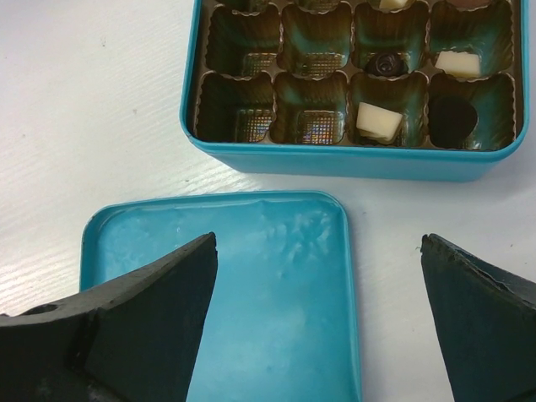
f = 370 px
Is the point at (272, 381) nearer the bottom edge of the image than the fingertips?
Yes.
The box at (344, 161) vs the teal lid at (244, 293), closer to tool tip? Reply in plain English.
Of the two candidates, the box at (344, 161) and the teal lid at (244, 293), the one nearest the TCP is the box.
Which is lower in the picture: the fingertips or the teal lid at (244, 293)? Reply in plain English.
The teal lid at (244, 293) is lower in the picture.
